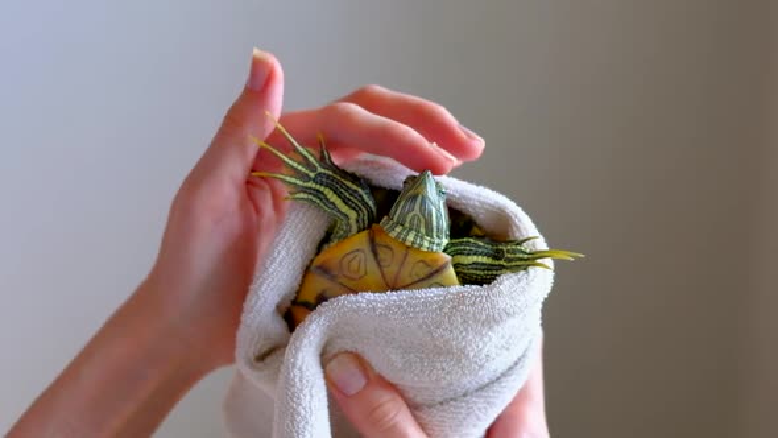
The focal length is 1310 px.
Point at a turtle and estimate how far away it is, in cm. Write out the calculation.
Pixel: (389, 234)
Endpoints: (252, 173), (579, 255)
Span in the image = sqrt((579 - 252)^2 + (255 - 173)^2) = 337 px
Actual span ≈ 14.0 cm
Depth = focal length * actual span / span in the image = 1310 * 14.0 / 337 = 54.4 cm
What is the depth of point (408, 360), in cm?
53.6
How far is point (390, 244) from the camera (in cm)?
53.6
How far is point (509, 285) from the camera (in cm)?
53.2
